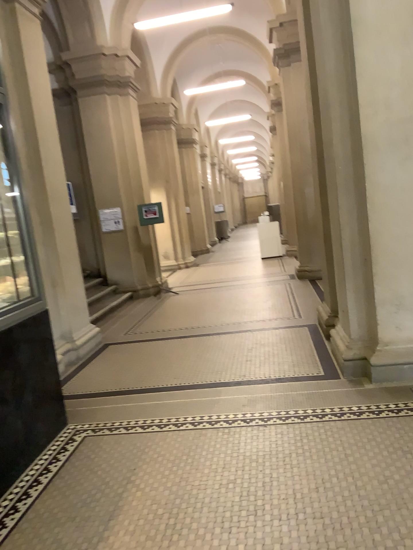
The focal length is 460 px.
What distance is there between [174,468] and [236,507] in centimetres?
55

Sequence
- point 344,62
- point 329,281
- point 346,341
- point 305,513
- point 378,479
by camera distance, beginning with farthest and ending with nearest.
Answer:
point 329,281, point 346,341, point 344,62, point 378,479, point 305,513

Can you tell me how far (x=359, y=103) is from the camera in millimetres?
3424

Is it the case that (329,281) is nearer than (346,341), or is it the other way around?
(346,341)

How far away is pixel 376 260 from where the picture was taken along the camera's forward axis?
3.49m

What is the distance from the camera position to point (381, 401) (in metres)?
3.20

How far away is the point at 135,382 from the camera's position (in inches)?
167

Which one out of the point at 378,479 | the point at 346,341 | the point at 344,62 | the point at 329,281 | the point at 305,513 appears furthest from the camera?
the point at 329,281

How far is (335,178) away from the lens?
366 cm

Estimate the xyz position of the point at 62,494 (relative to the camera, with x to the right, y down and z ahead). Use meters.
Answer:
(-0.83, 1.26, 2.61)

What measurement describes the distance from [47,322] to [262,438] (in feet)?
5.90

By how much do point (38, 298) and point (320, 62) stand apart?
287cm

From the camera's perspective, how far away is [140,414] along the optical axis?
355 cm

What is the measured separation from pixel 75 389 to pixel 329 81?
3.43 meters

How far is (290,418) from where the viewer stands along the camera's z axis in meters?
3.14

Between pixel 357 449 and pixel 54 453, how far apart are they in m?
1.95

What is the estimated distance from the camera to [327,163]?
3.73 m

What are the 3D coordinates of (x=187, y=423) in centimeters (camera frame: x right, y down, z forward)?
(-15, 108, 329)

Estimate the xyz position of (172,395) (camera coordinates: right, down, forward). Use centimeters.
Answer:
(-30, 102, 383)

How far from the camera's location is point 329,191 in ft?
12.4

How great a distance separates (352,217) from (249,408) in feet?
5.53

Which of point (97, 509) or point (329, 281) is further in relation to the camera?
point (329, 281)
